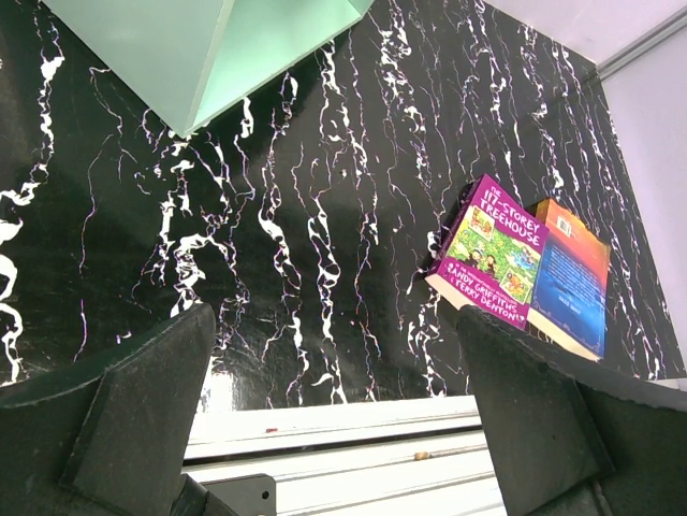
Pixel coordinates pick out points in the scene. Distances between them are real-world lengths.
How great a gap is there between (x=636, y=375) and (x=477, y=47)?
1.998ft

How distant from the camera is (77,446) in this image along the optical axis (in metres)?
0.070

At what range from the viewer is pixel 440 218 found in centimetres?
55.2

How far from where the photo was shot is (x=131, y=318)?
0.342m

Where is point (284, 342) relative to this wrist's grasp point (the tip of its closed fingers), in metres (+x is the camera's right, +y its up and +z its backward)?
(-0.055, -0.057, -0.251)

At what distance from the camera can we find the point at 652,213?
0.842m

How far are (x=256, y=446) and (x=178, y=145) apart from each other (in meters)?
0.289

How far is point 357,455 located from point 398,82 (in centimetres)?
48.5

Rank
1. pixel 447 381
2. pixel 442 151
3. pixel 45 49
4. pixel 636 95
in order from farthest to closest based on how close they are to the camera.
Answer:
pixel 636 95, pixel 442 151, pixel 447 381, pixel 45 49

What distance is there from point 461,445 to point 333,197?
313 mm

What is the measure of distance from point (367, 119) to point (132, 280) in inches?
13.59

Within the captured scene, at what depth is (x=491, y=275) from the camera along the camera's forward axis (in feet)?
1.720

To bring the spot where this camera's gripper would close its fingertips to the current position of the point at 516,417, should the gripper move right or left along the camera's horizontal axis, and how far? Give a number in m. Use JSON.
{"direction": "right", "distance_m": 0.045}

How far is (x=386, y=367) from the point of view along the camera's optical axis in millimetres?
447

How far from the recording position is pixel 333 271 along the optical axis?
1.473ft

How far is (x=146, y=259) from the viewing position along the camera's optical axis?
0.360 metres

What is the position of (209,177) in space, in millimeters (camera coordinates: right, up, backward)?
(-133, 83, -411)

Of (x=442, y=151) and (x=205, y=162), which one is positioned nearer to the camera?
(x=205, y=162)

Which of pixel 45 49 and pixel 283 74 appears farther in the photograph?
pixel 283 74

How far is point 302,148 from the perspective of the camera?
47.6 centimetres

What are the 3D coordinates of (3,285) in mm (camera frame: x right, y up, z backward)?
(-253, -17, -307)

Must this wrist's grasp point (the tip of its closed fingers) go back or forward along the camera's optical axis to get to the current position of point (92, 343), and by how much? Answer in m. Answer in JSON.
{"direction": "forward", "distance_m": 0.174}

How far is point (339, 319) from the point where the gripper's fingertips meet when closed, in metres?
0.289

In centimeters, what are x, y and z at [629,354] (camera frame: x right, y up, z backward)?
(46.7, -15.1, -67.9)

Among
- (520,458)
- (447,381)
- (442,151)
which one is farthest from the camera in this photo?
(442,151)

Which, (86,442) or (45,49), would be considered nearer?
(86,442)

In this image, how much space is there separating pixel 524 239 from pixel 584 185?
0.288m
